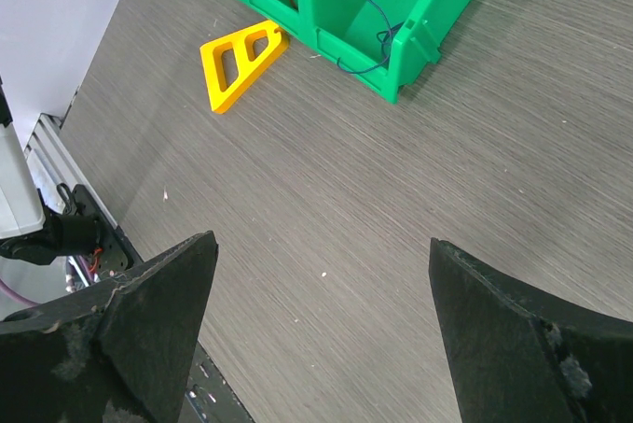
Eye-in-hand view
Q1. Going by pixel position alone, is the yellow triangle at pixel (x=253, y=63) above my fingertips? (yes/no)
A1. yes

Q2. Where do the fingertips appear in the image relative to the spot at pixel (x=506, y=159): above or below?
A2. below

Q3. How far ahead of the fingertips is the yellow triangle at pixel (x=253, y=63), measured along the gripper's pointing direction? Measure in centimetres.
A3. 34.9 cm

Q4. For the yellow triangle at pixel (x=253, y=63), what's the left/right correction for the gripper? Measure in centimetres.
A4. left: 8.8 cm

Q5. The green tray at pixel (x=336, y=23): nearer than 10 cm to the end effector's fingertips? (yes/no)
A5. no

